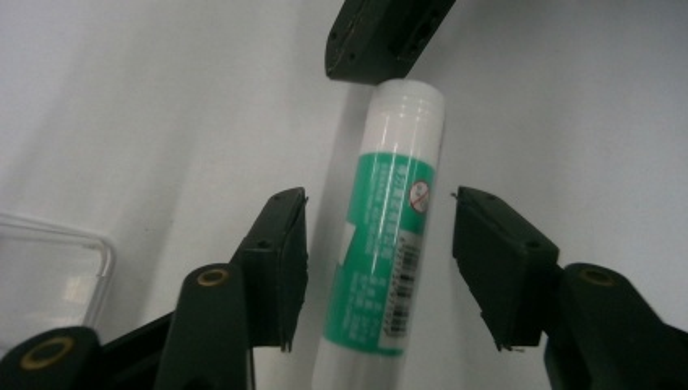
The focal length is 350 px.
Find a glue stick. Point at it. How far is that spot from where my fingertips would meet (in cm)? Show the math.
Where the fingertips would meet: at (376, 215), depth ≈ 11.2 cm
Glue stick: at (375, 277), depth ≈ 9.1 cm
Ahead = object depth - fingertip depth = 9.1 - 11.2 = -2.1 cm
Right of the fingertips ≈ -0.2 cm
Down from the fingertips ≈ 1.5 cm
Distance = sqrt(ahead^2 + right^2 + down^2) = sqrt((-2.1)^2 + (-0.2)^2 + 1.5^2) = 2.6 cm
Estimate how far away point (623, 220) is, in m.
0.121
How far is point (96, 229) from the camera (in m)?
0.129
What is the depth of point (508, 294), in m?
0.070
